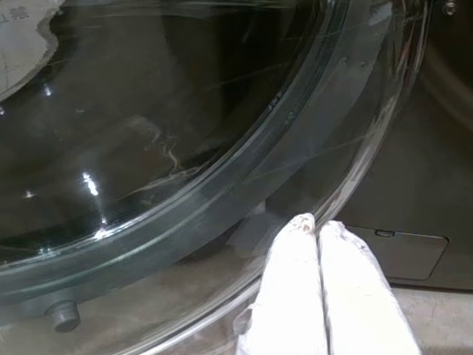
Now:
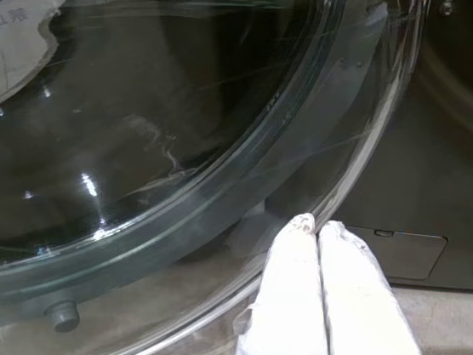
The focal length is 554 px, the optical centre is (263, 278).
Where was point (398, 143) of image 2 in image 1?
[400, 143]
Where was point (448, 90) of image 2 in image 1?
[450, 90]
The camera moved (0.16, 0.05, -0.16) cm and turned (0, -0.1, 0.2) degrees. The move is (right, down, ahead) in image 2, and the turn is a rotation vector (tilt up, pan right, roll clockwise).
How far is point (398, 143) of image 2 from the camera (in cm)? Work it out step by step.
Same point in image 1: (400, 143)
Lens distortion: small
Corrected for the turn = (400, 143) rotated by (0, 0.1, -0.2) degrees = (401, 142)
Disparity in x = 401 - 398 = 3 px, too small to triangulate
Depth ~ 55.5 cm
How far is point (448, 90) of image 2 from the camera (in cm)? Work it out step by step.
Same point in image 1: (450, 90)
Lens distortion: small
Corrected for the turn = (450, 90) rotated by (0, 0.1, -0.2) degrees = (450, 89)
Disparity in x = 450 - 448 = 2 px, too small to triangulate
Depth ~ 51.3 cm
